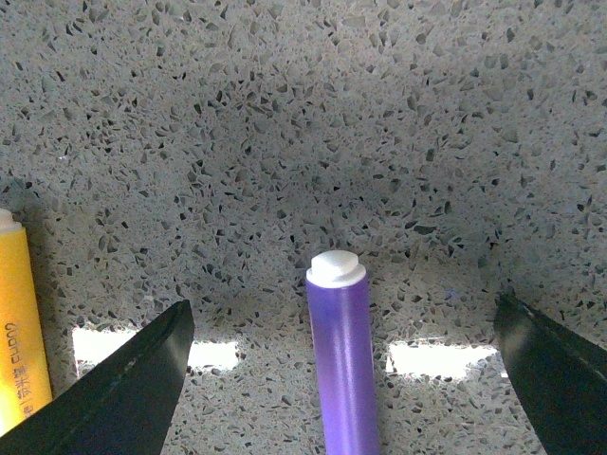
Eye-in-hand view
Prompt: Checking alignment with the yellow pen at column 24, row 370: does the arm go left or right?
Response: Left!

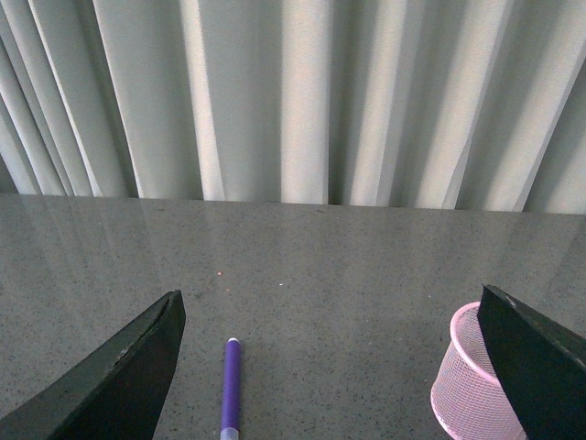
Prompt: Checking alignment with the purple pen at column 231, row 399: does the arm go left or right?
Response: Left!

